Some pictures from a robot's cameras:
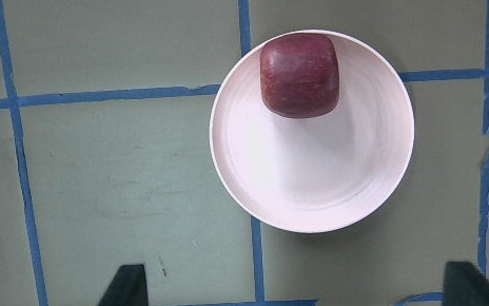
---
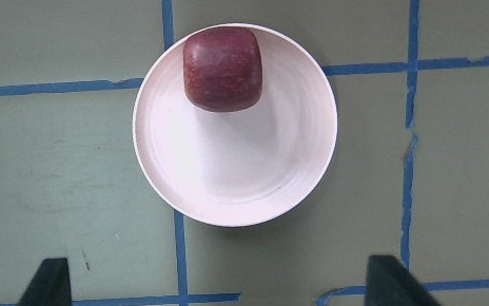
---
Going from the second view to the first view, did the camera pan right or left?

Left.

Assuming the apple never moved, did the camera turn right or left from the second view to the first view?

Left.

